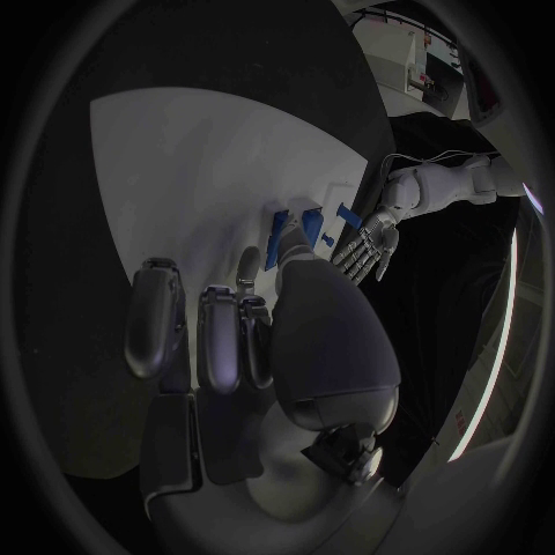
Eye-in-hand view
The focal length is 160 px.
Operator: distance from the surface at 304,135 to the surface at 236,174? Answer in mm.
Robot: 84
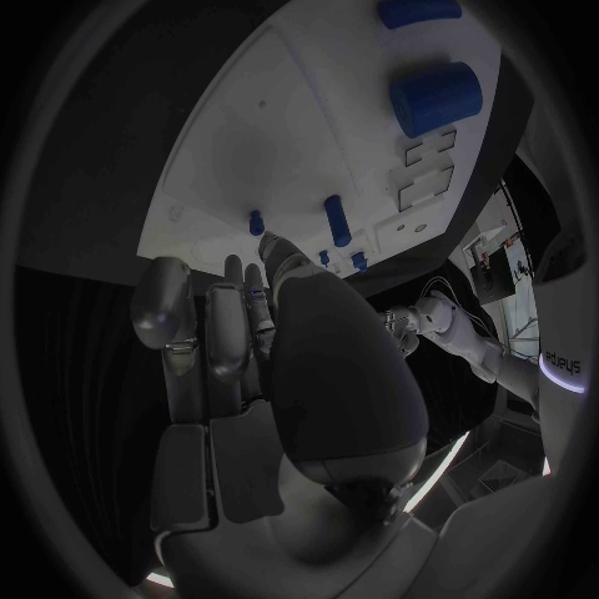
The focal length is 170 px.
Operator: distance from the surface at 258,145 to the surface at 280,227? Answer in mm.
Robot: 84
